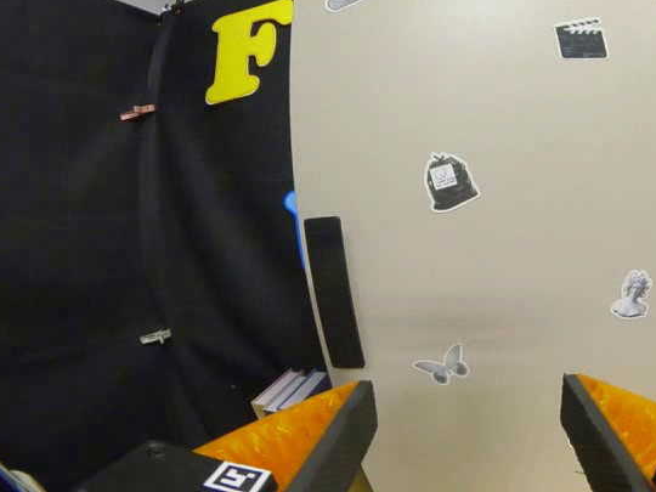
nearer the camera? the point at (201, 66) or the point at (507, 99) The point at (507, 99).
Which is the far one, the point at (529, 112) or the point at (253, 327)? The point at (253, 327).
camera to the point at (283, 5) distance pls 0.826 m.
